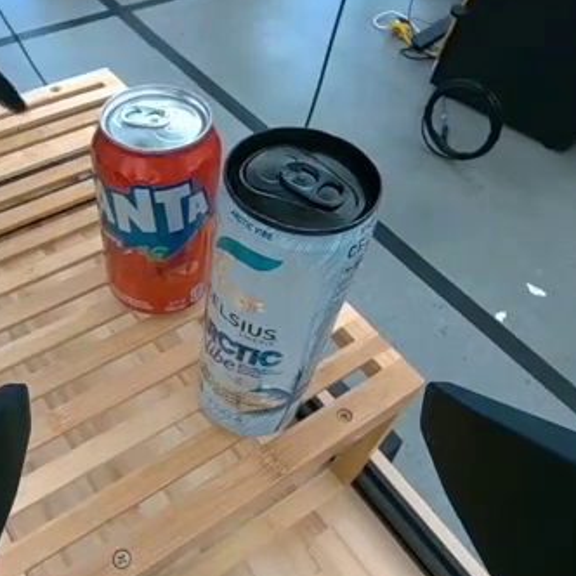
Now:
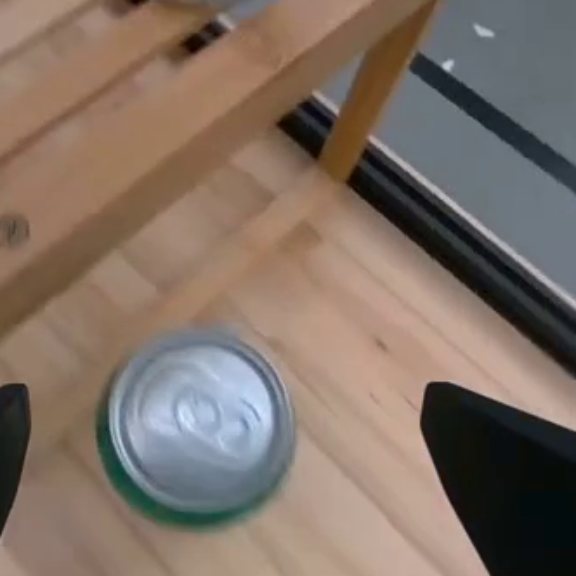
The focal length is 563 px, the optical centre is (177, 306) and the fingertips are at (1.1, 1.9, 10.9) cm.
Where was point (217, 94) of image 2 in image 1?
[239, 493]
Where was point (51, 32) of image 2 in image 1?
[153, 437]
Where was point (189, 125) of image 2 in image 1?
[221, 511]
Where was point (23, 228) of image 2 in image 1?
[129, 558]
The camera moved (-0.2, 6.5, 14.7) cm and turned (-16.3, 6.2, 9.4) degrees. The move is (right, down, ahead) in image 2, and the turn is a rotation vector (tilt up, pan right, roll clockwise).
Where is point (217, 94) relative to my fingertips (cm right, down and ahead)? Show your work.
Same point in image 1: (239, 493)
Lens distortion: small
Without the rotation = (239, 493) rotated by (16.3, -6.2, -9.4) degrees = (191, 319)
Disparity in y = 319 − 94 = 225 px
Pixels from centre = 319 − 306 = 13 px
Depth = (focal length × move down − pixels from centre × move ahead) / disparity = (563 × 6.5 − 13 × 14.7) / 225 = (3659.5 − 191.1) / 225 = 3468.4 / 225 = 15.4 cm
Right of the camera = (x − centre x) × depth / focal length = (217 − 177) × 15.4 / 563 = 1.1 cm
Down from the camera = (y − centre y) × depth / focal length = (94 − 306) × 15.4 / 563 = -5.8 cm
From the fingertips = (right, down, depth) − fingertips = (1.1, -5.8, 15.4) − (1.1, 1.9, 10.9) = (0.0, -7.7, 4.5) cm
Between the fingers? no
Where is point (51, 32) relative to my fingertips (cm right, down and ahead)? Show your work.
Same point in image 1: (153, 437)
Lens distortion: small
Without the rotation = (153, 437) rotated by (16.3, -6.2, -9.4) degrees = (101, 283)
Disparity in y = 283 − 32 = 251 px
Pixels from centre = 283 − 306 = -23 px
Depth = (focal length × move down − pixels from centre × move ahead) / disparity = (563 × 6.5 − (-23) × 14.7) / 251 = (3659.5 − (-338.1)) / 251 = 3997.6 / 251 = 15.9 cm
Right of the camera = (x − centre x) × depth / focal length = (51 − 177) × 15.9 / 563 = -3.6 cm
Down from the camera = (y − centre y) × depth / focal length = (32 − 306) × 15.9 / 563 = -7.7 cm
From the fingertips = (right, down, depth) − fingertips = (-3.6, -7.7, 15.9) − (1.1, 1.9, 10.9) = (-4.7, -9.6, 5.0) cm
Between the fingers? no
